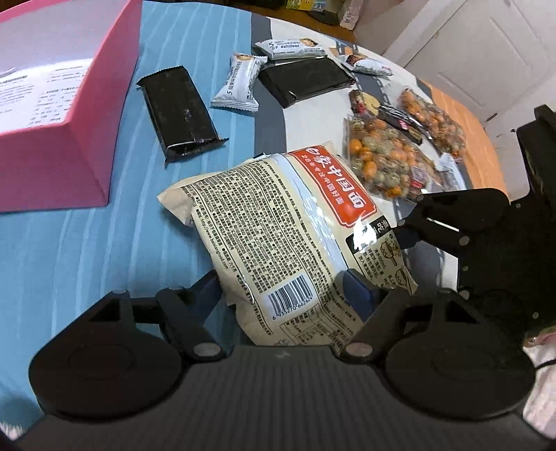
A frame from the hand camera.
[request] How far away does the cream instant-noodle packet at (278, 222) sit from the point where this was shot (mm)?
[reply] 158 mm
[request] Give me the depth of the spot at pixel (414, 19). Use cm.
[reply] 83.7 cm
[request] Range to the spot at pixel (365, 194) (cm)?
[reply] 18.9 cm
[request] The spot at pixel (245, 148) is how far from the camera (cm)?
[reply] 23.6 cm
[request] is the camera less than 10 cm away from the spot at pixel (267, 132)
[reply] No
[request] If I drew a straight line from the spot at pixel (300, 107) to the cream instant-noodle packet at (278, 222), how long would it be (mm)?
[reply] 179 mm
